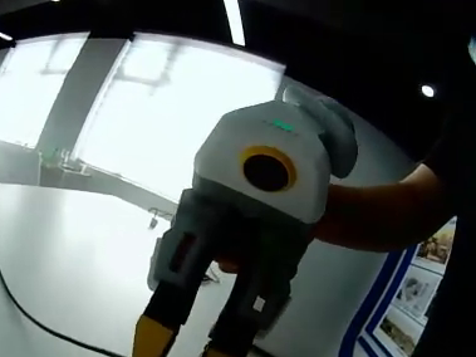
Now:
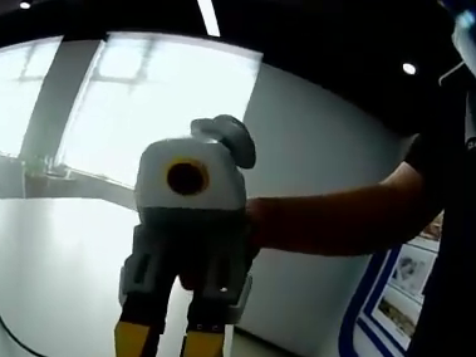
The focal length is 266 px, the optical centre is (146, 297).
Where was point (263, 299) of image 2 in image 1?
hidden
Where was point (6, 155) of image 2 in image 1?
[24, 145]
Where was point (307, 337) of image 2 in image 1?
[307, 352]
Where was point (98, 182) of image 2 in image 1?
[113, 180]
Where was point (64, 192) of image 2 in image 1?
[79, 186]
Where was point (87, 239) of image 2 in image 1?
[99, 230]
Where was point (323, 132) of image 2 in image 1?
hidden
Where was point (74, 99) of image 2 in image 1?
[96, 96]
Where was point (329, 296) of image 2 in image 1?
[332, 312]
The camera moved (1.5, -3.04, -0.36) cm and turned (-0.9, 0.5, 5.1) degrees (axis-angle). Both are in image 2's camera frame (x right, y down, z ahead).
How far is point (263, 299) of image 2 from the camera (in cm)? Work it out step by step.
Match in image 1: hidden, so can't triangulate
Depth by eye ≈ 226.9 cm
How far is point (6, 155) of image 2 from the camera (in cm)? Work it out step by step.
Match in image 1: (24, 145)
Lens distortion: too large to triangulate
Depth by eye ≈ 303.4 cm
